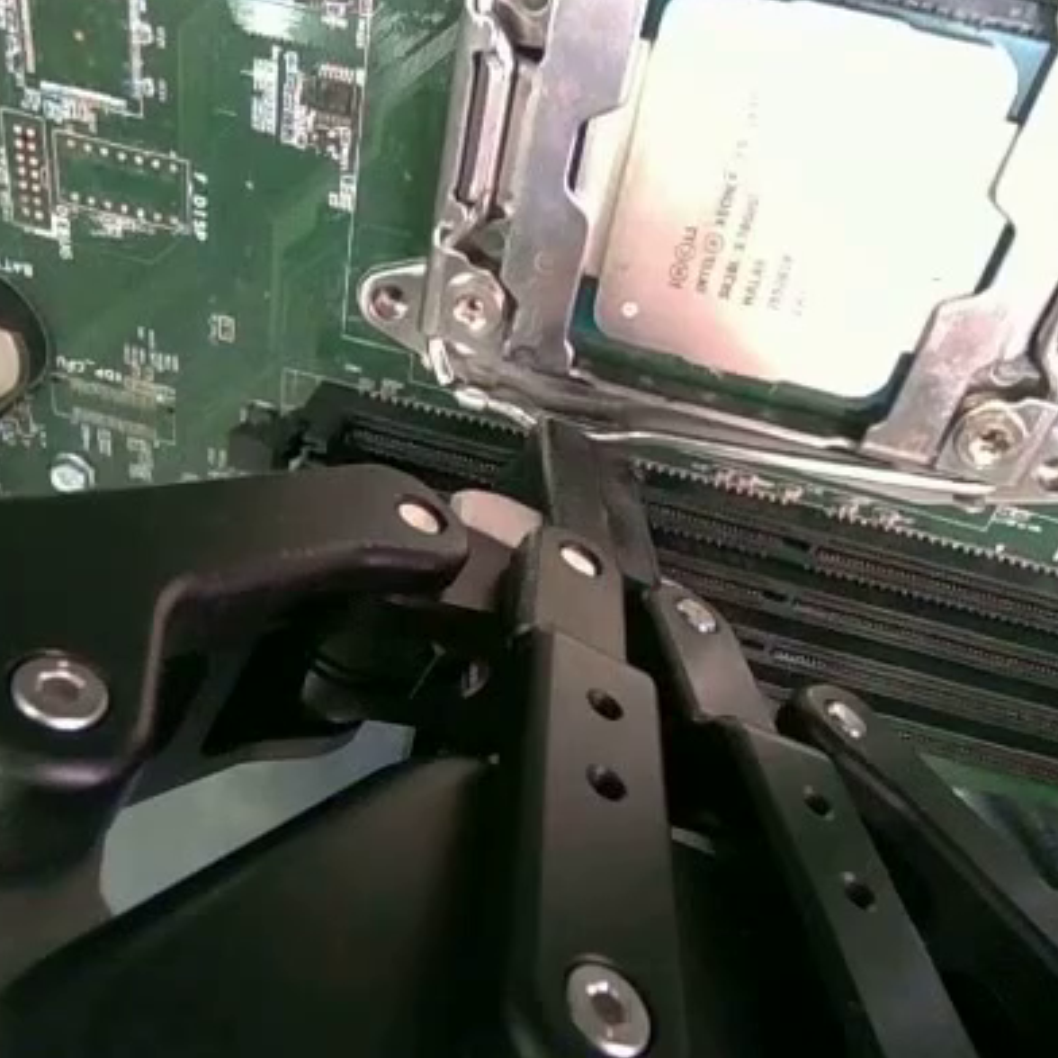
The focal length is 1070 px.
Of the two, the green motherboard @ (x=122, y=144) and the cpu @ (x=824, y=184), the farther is the green motherboard.
